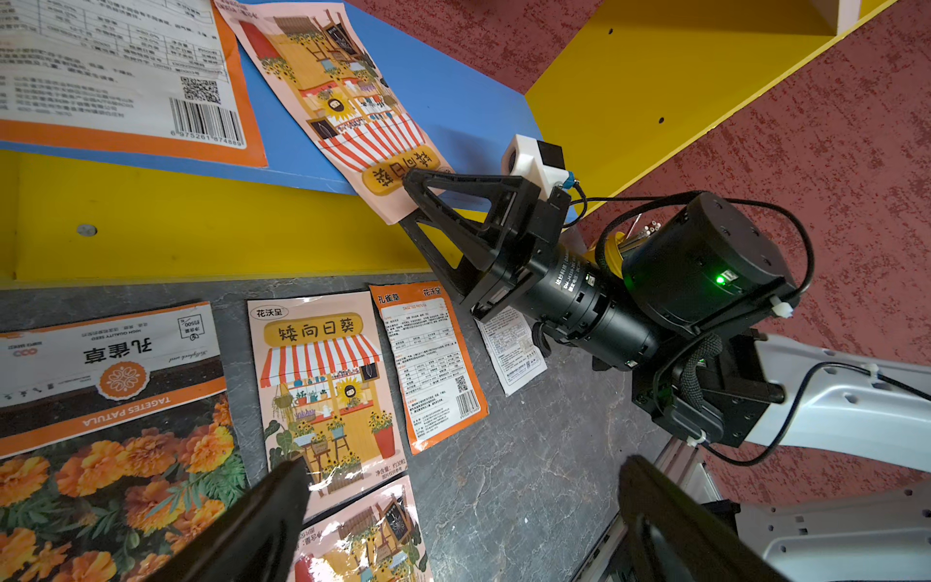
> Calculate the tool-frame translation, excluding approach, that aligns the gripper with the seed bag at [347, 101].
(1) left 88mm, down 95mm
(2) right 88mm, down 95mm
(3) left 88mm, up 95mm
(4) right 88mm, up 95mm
3
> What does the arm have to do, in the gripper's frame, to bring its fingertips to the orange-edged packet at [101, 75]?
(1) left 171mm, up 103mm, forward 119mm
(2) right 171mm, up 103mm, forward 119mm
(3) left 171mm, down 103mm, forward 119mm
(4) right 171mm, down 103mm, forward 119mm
1
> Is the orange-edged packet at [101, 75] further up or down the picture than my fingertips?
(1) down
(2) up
2
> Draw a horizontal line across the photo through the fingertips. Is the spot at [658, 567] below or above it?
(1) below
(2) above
1
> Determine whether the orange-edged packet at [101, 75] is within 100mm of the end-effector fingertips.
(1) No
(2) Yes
1
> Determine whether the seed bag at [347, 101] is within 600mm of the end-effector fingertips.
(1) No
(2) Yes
2
